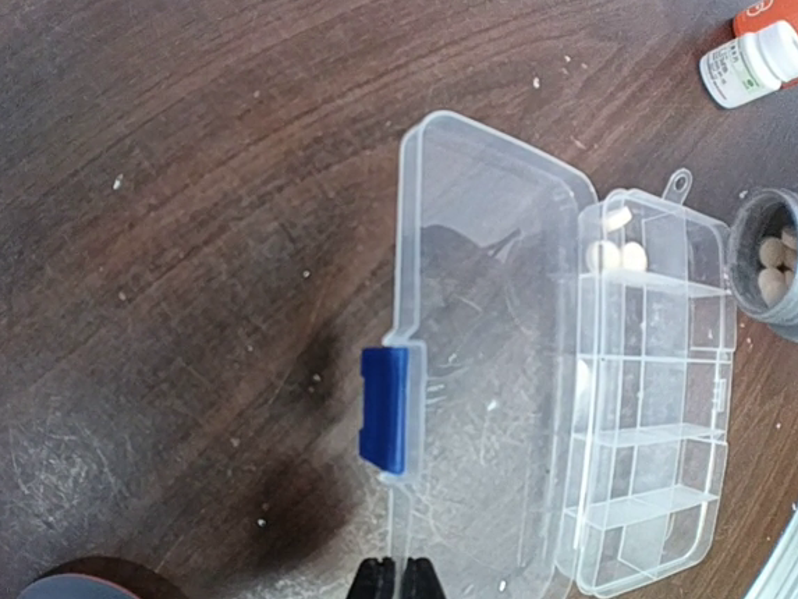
Going from the top of the image toward the bottom, which do you get to later: the lid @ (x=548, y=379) or the bottle @ (x=742, y=71)?
=> the lid
For a grab at the centre of this view, which way should the robot correct to get the lid, left or right?
=> right
Suppose a robot must pull the lid, not push it, so it lines up with the image centre. Which side of the lid should the gripper hold, right or left?
=> left
To move the bottle @ (x=742, y=71) away from the middle of the image, do I slide it left or right?
=> right
Scanning the photo from its right edge to its left, does the centre come after or before the bottle @ (x=742, y=71)?
=> after
